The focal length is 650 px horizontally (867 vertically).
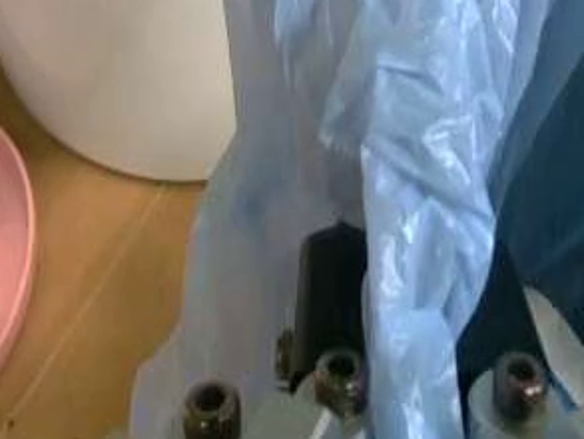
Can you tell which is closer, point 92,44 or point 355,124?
point 355,124

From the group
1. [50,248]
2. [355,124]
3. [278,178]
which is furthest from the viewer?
[50,248]

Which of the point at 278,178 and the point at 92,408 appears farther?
the point at 92,408

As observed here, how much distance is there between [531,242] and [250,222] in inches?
5.58

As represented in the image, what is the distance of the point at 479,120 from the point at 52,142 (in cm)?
44.4

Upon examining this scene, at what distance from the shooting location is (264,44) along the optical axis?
0.134 metres

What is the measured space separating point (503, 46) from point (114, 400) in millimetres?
366

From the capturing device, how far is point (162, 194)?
484 millimetres

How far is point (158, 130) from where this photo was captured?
43.5cm

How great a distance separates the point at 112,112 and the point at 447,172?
0.362 metres

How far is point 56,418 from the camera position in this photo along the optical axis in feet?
1.385

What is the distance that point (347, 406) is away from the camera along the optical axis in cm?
9.7

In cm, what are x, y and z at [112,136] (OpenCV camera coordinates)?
(-11.9, -4.2, 45.0)

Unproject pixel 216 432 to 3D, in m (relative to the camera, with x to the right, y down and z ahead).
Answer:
(-0.010, 0.023, 0.094)

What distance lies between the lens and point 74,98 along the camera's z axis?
437 mm

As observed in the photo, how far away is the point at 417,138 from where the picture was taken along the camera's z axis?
4.00 inches

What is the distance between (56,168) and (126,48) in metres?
0.136

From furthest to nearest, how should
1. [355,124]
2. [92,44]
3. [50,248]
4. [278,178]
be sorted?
1. [50,248]
2. [92,44]
3. [278,178]
4. [355,124]

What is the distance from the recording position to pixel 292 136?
135 mm

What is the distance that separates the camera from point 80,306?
451 mm

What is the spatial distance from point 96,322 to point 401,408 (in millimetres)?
386

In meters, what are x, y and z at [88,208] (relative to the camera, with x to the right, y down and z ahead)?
(-0.144, -0.006, 0.479)
